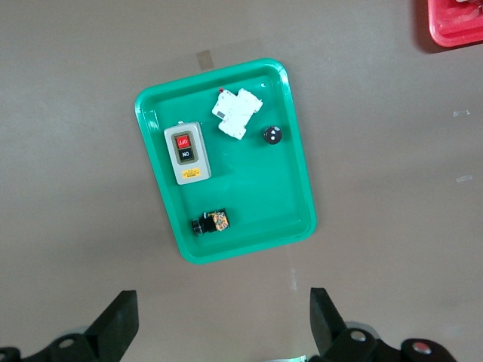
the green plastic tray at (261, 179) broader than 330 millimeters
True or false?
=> false
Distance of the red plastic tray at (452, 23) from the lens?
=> 494 millimeters
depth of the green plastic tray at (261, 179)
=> 552 millimeters
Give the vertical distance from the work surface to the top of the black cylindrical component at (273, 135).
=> 50 millimeters
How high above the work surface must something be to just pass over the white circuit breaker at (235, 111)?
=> 35 millimeters
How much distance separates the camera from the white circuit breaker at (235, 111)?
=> 490 millimeters
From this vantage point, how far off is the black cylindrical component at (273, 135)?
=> 484 millimeters
